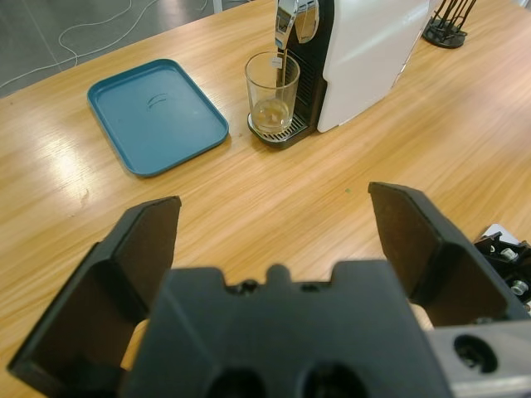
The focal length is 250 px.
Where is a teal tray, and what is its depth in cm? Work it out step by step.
Position in the image: (154, 111)
Endpoints: (108, 138), (202, 91)
Size in the image = sqrt((202 - 108)^2 + (138 - 91)^2) = 105 px
Actual size ≈ 17.4 cm
Depth = focal length * actual size / size in the image = 250 * 17.4 / 105 = 41.4 cm
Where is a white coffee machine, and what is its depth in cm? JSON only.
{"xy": [369, 49], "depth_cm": 31.5}
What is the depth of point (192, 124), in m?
0.412
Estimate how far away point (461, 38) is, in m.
0.546
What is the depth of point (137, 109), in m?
0.421
